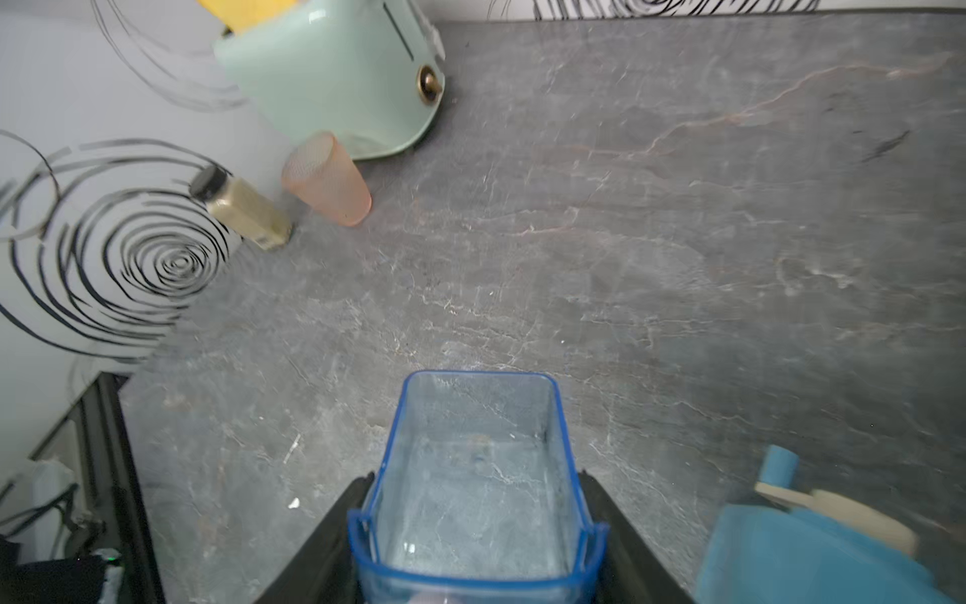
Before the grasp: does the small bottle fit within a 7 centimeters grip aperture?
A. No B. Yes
B
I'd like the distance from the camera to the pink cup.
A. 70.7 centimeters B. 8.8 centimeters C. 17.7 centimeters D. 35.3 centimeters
D
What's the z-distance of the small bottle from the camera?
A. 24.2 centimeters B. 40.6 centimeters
B
